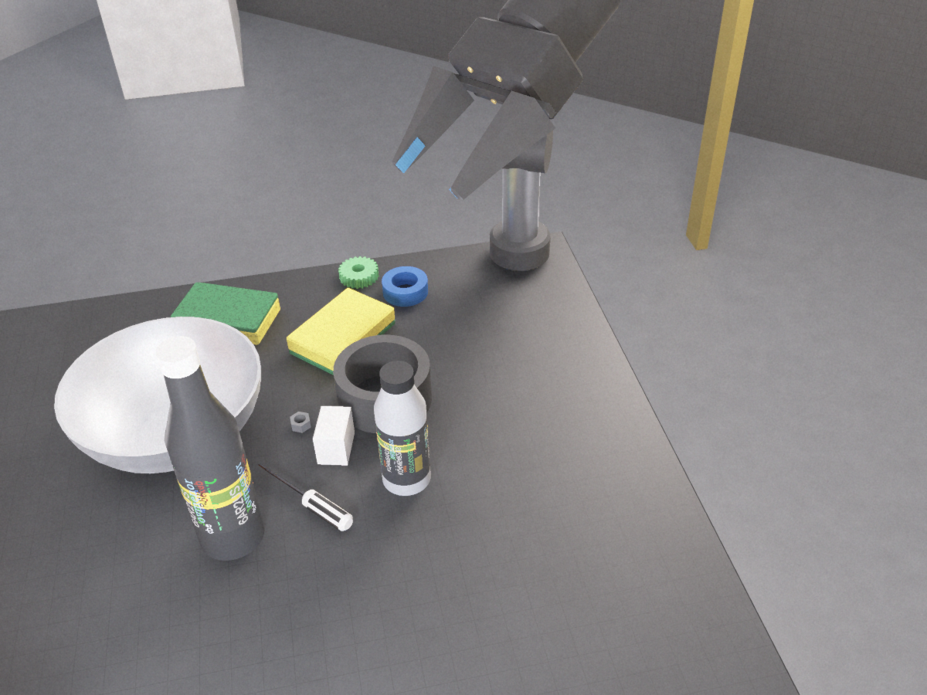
The distance between the camera and the sponge at pixel (339, 328) comes out to 104.3 centimeters.
For the bottle at pixel (402, 431) versus the spot at (361, 31), closer to the camera is the bottle at pixel (402, 431).
The block at pixel (334, 435) sits 89.9 centimeters from the camera.
The spot at (817, 100) is at a depth of 304.9 centimeters.
The spot at (182, 450) is at a depth of 74.8 centimeters.
The estimated depth of the spot at (241, 320) from the camera is 105.8 centimeters.
Of the two, the spot at (389, 476) and the spot at (389, 276), the farther is the spot at (389, 276).
